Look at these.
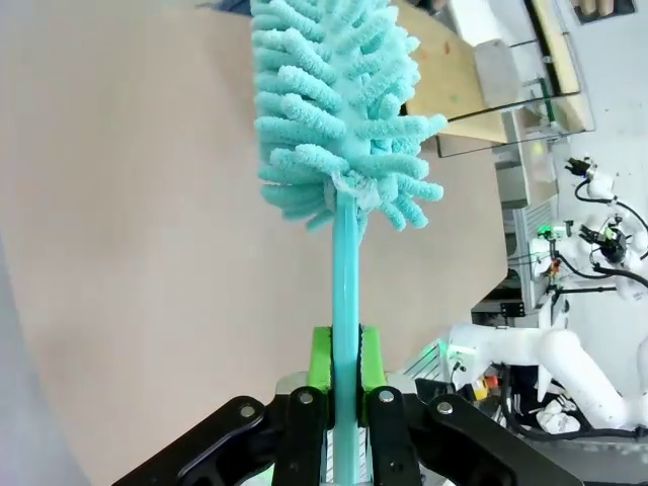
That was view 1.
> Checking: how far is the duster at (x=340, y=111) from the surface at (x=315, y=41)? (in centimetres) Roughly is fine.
3
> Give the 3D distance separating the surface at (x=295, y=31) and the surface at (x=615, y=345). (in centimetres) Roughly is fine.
405
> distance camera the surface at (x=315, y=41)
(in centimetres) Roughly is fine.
13
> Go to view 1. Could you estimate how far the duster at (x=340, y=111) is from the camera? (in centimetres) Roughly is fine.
13
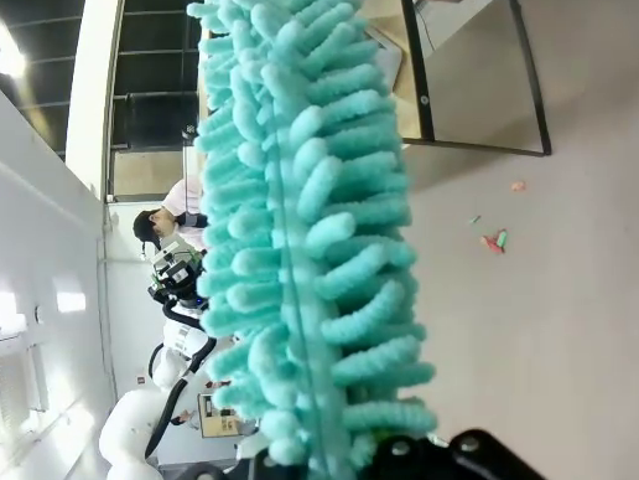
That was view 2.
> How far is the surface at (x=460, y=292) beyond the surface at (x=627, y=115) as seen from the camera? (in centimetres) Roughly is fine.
28
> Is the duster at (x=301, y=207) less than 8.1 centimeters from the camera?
no
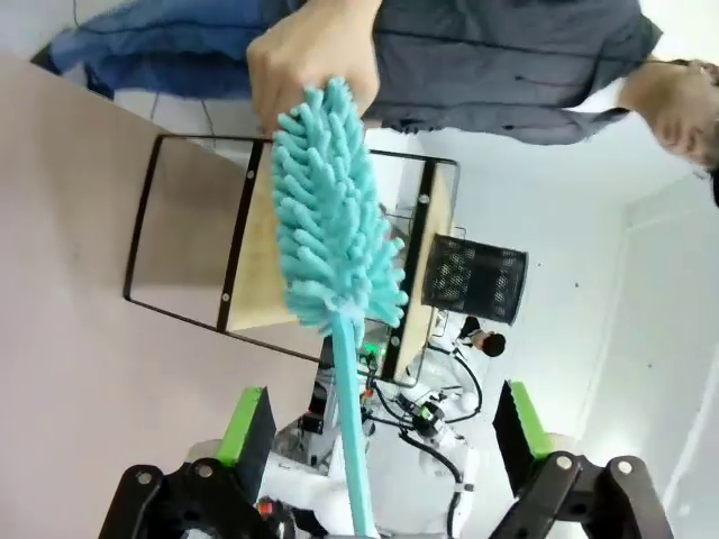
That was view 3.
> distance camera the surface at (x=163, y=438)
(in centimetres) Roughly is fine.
56
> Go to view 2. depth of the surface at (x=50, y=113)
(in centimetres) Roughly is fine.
462
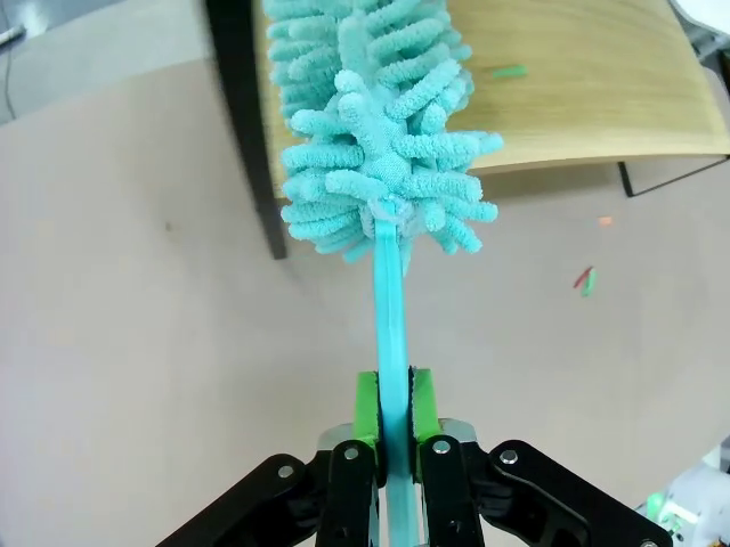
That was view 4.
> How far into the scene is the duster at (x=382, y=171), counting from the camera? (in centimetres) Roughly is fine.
12
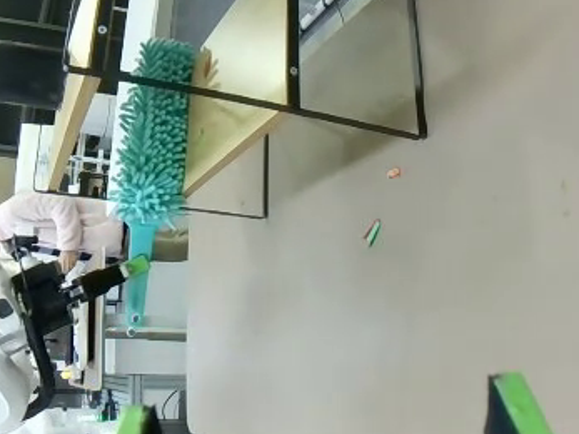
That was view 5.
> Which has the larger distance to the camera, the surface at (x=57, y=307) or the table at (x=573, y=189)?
surface at (x=57, y=307)
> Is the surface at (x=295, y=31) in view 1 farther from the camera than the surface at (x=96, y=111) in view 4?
no
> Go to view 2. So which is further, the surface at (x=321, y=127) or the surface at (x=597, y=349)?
surface at (x=597, y=349)
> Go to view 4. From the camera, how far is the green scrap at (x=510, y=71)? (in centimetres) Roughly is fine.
22
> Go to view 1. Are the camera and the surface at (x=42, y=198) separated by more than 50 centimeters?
no
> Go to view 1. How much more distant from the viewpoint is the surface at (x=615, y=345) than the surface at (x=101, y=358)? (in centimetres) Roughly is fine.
244
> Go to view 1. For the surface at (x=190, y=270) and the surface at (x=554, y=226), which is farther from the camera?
surface at (x=554, y=226)
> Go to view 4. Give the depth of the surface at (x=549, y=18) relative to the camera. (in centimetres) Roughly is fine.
23
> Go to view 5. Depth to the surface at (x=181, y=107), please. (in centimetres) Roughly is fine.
83
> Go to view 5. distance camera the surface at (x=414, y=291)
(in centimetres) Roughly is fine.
60
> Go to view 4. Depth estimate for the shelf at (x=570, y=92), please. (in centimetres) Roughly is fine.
23
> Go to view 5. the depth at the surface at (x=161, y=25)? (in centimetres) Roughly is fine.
217
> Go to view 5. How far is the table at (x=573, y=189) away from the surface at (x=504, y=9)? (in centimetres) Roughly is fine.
19
